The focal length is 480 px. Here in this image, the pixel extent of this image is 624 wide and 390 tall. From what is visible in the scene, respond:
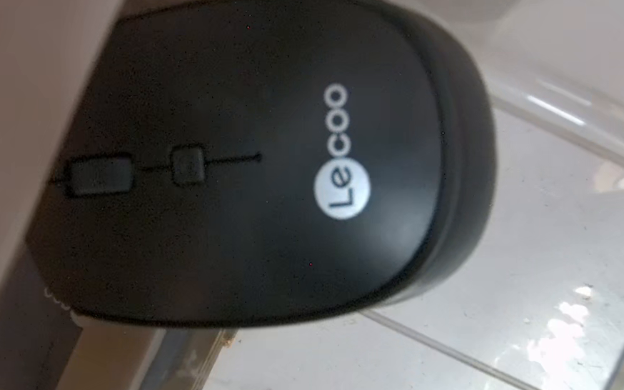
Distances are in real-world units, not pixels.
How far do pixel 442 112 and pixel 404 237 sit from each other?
0.021 m

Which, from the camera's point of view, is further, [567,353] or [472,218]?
[567,353]

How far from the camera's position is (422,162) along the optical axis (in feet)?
0.280

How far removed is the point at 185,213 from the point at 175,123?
0.015 metres

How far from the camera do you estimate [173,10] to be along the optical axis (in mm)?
89

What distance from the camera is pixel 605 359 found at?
0.868ft

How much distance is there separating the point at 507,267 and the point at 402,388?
0.286ft

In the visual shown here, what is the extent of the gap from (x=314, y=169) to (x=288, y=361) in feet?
0.699

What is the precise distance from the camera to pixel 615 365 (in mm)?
264

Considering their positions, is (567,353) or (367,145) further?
(567,353)

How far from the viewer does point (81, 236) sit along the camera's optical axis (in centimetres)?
9.0

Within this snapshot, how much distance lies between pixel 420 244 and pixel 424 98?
0.024 meters

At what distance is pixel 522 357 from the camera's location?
0.267m

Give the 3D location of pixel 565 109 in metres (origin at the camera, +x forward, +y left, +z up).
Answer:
(0.273, -0.137, 0.042)

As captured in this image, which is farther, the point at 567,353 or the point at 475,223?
the point at 567,353

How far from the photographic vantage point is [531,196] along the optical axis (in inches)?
10.70

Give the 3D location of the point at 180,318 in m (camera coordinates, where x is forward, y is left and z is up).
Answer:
(0.088, 0.025, -0.022)

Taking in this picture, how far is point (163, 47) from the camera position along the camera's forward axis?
88 millimetres

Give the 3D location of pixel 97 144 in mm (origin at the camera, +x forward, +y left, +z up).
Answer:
(89, 40, 8)

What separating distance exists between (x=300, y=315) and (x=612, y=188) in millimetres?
247

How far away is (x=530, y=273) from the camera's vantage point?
269 mm
